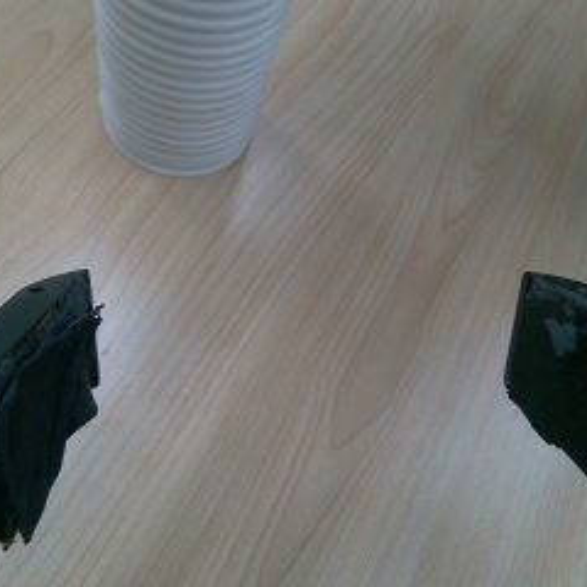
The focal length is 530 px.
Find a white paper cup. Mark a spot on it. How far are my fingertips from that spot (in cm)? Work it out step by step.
Where the fingertips would meet: pixel (296, 303), depth ~ 11.2 cm
White paper cup: pixel (187, 50), depth ~ 18.3 cm
Ahead = object depth - fingertip depth = 18.3 - 11.2 = 7.1 cm
Right of the fingertips ~ -3.1 cm
Down from the fingertips ~ -8.6 cm
Straight-line distance = sqrt(ahead**2 + right**2 + down**2) = sqrt(7.1**2 + (-3.1)**2 + (-8.6)**2) = 11.6 cm
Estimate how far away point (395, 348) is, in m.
0.230
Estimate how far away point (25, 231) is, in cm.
21.9
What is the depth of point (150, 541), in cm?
18.0
